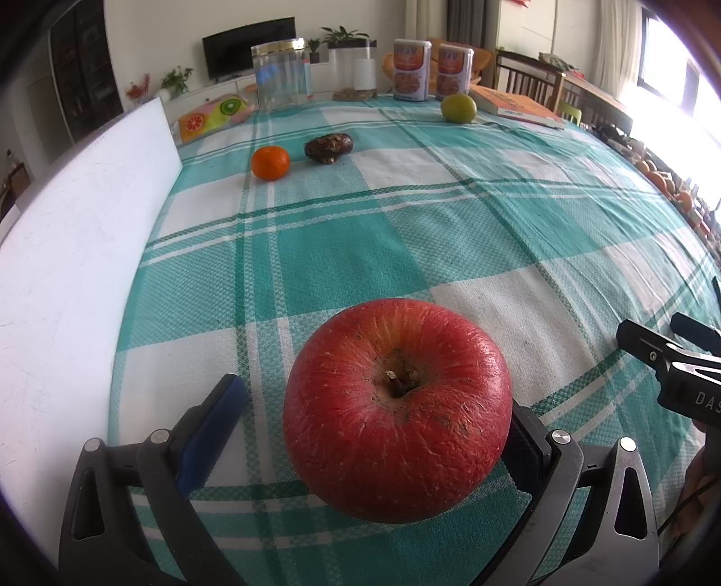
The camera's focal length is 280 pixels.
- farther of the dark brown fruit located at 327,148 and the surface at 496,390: dark brown fruit located at 327,148
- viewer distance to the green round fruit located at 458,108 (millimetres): 293
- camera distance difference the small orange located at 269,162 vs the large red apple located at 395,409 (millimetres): 134
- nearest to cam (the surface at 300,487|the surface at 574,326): surface at 300,487
